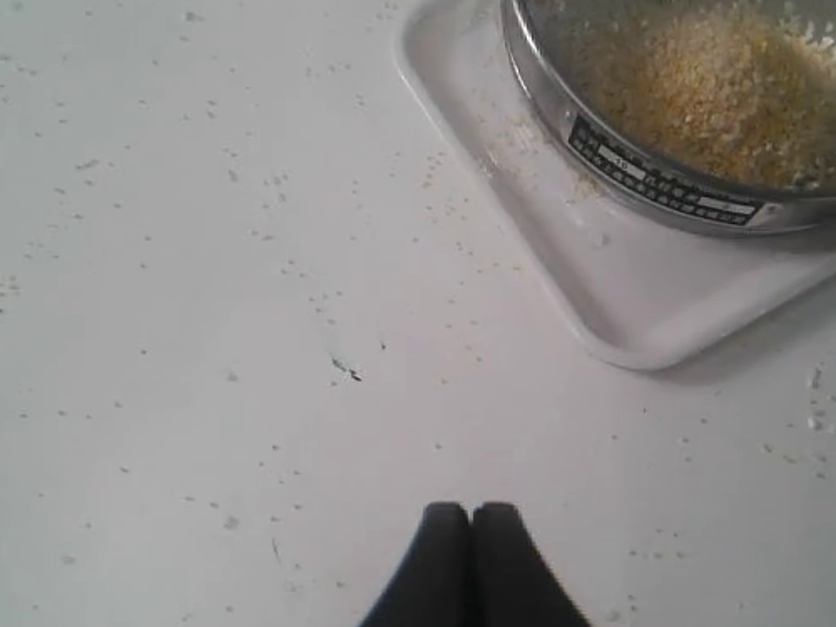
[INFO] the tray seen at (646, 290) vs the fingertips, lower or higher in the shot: higher
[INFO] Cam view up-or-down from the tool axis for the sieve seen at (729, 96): up
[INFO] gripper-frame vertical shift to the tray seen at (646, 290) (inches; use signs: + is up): -1
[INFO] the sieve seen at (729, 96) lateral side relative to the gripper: right
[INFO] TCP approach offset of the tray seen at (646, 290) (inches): 8
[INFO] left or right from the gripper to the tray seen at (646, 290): right
